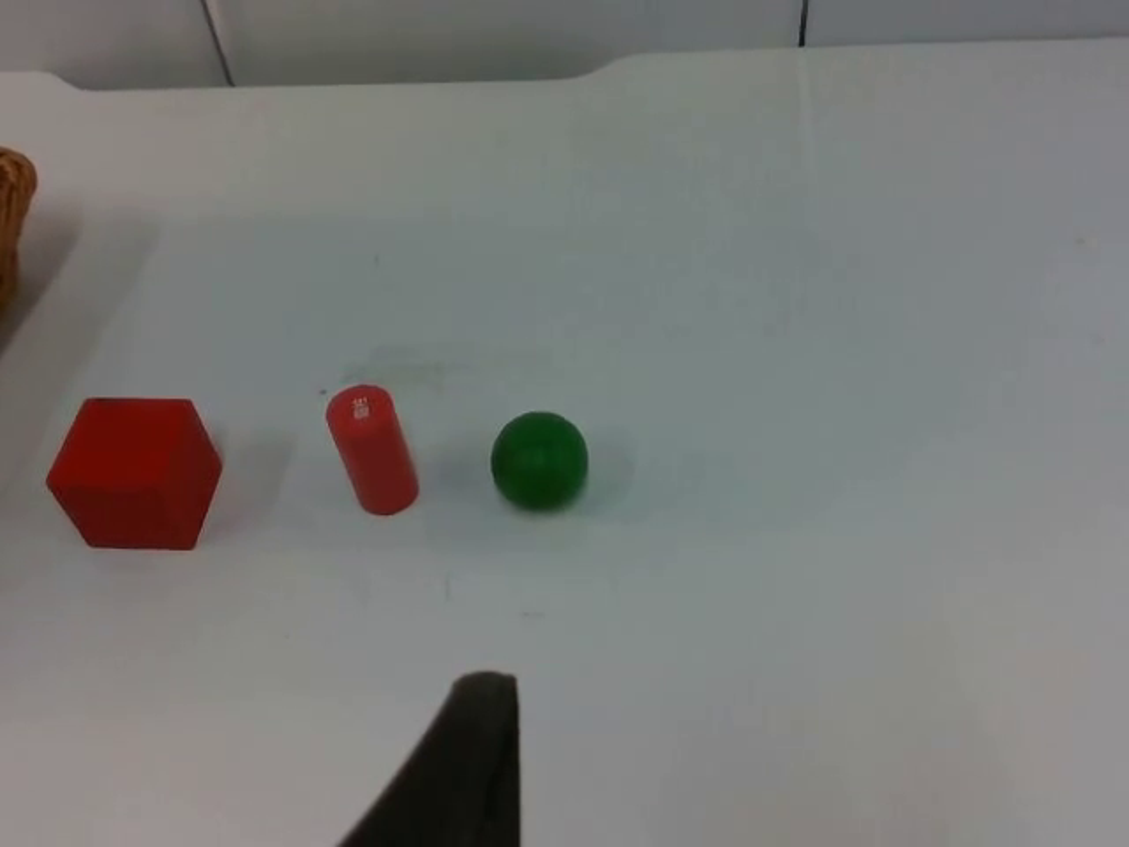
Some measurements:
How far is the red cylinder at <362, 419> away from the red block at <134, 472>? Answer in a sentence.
The red cylinder at <362, 419> and the red block at <134, 472> are 3.8 in apart.
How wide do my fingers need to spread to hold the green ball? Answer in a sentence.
The width of the green ball is 1.6 in.
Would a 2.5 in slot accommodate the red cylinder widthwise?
Yes.
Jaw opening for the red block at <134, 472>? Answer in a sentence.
A grasp on the red block at <134, 472> requires a jaw opening of about 2.8 in.
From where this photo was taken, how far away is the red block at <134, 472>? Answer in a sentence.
From the viewpoint of this photo, the red block at <134, 472> is 17.8 in away.
